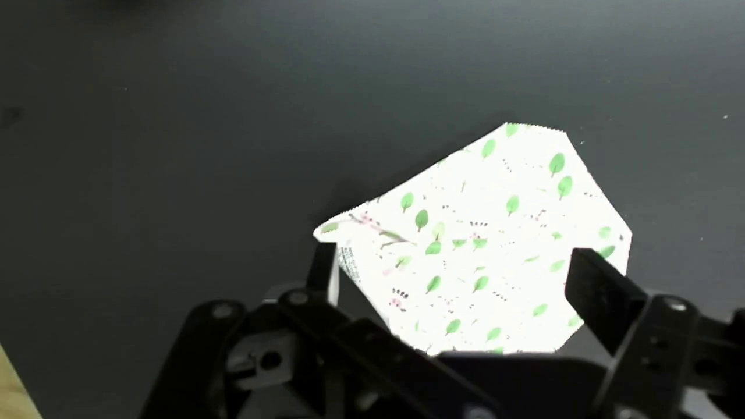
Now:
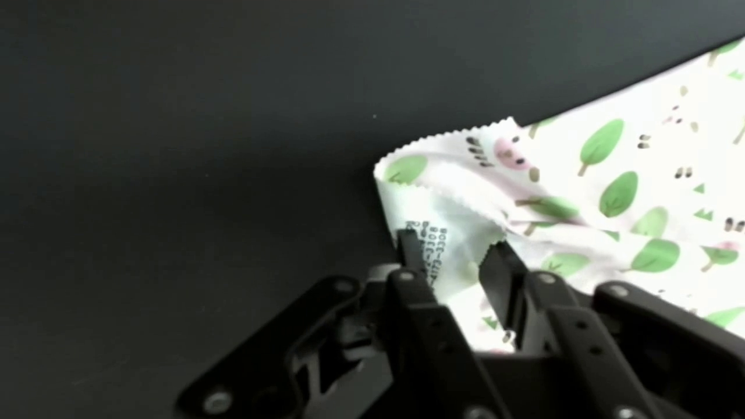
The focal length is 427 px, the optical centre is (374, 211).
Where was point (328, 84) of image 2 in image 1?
[291, 193]
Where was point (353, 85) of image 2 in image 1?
[301, 192]
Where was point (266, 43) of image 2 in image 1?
[264, 181]
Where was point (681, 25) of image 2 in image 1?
[425, 153]
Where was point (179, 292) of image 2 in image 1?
[238, 291]
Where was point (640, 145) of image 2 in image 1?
[424, 198]
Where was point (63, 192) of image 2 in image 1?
[182, 254]
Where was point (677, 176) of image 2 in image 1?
[443, 207]
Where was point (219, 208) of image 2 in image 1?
[252, 250]
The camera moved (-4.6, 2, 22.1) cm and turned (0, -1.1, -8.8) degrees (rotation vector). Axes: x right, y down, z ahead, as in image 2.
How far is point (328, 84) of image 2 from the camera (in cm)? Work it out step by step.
In image 1: (291, 193)
Lens distortion: small
With the camera's turn undone = (291, 193) rotated by (0, 1.1, 8.8) degrees = (303, 181)
Parallax in y = 181 − 84 = 97 px
Pixels from centre = 181 − 211 = -30 px
Depth = (focal length × move down − pixels from centre × move ahead) ÷ parallax = (427 × 2 − (-30) × 22.1) ÷ 97 = (854 − (-663)) ÷ 97 = 1517 ÷ 97 = 15.6 cm
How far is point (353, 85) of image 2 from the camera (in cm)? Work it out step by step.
In image 1: (301, 192)
Lens distortion: small
With the camera's turn undone = (301, 192) rotated by (0, 1.1, 8.8) degrees = (313, 182)
Parallax in y = 182 − 85 = 97 px
Pixels from centre = 182 − 211 = -29 px
Depth = (focal length × move down − pixels from centre × move ahead) ÷ parallax = (427 × 2 − (-29) × 22.1) ÷ 97 = (854 − (-640.9)) ÷ 97 = 1494.9 ÷ 97 = 15.4 cm
